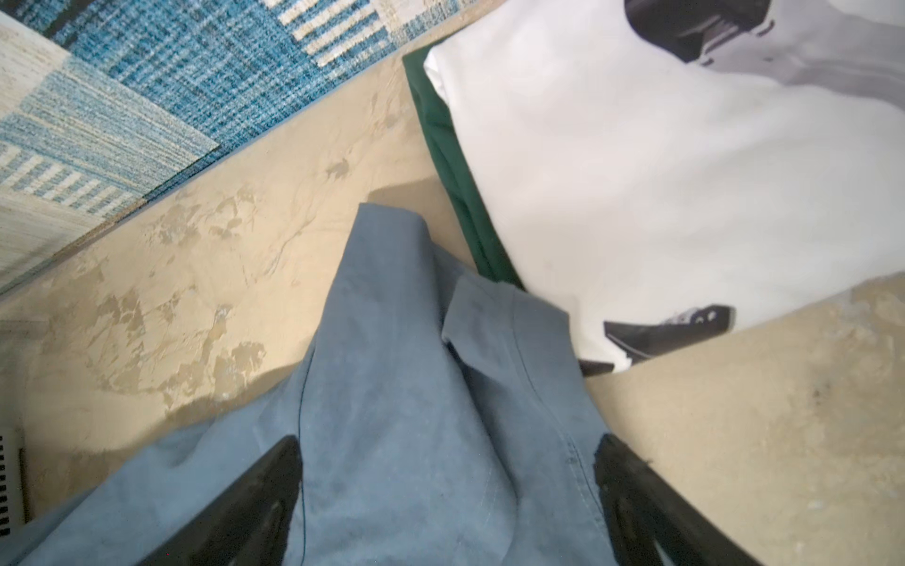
The grey cloth at <435, 405> sideways from the fingers: how far in inches? Format: JSON Count right as positive.
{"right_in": -0.2}

What's the depth of the grey cloth at <435, 405> in this frame in inches? Format: JSON
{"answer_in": 6.8}

